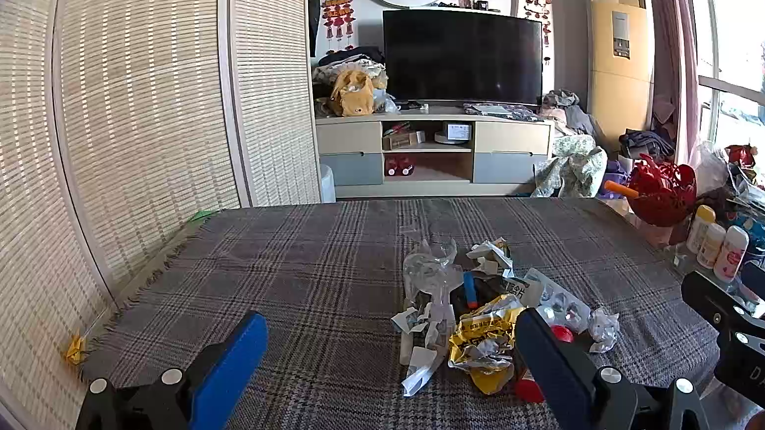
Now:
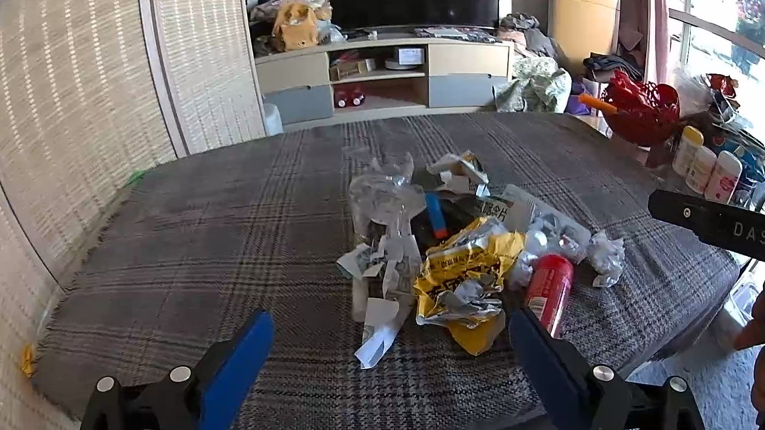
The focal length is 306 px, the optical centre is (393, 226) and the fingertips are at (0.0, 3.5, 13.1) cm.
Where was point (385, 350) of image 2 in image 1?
[422, 384]
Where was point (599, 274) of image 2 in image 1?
[595, 342]
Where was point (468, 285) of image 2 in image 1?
[488, 343]
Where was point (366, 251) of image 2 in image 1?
[414, 313]
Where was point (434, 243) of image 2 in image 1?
[467, 311]
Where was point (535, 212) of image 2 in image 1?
[548, 292]
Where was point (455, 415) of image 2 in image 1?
out of view
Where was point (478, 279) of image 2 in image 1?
[495, 339]
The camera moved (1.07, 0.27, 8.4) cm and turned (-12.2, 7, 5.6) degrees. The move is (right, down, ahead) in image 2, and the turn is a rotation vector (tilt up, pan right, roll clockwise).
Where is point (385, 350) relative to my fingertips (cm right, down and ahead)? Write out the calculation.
Same point in image 1: (422, 384)
Lens distortion: too large to triangulate
Depth ≈ 20.0 cm
Right of the camera ≈ -0.5 cm
Down from the camera ≈ 8.6 cm
Offset = (right, down, depth) - fingertips = (-0.5, 8.6, 20.0) - (0.0, 3.5, 13.1) = (-0.5, 5.1, 6.9) cm
Between the fingers? no
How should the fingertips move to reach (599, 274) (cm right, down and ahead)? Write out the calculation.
Same point in image 1: (595, 342)
Lens distortion: too large to triangulate
Depth ≈ 23.9 cm
Right of the camera ≈ 19.5 cm
Down from the camera ≈ 4.5 cm
Offset = (right, down, depth) - fingertips = (19.5, 4.5, 23.9) - (0.0, 3.5, 13.1) = (19.5, 1.0, 10.8) cm
Between the fingers? no
